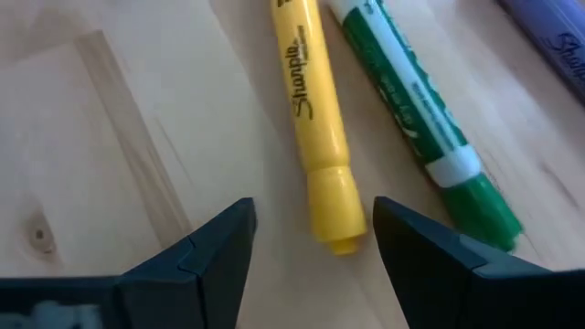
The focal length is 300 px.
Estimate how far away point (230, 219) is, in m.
0.084
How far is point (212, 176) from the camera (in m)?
0.106
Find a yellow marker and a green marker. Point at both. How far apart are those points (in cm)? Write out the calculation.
Yellow marker: pixel (313, 119), depth ~ 9.9 cm
Green marker: pixel (419, 127), depth ~ 10.2 cm
Difference across the image ~ 3.7 cm
Depth difference = 10.2 - 9.9 = 0.3 cm
Straight-line distance = sqrt(difference across the image**2 + depth difference**2) = sqrt(3.7**2 + 0.3**2) = 3.7 cm
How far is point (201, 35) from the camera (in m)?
0.115
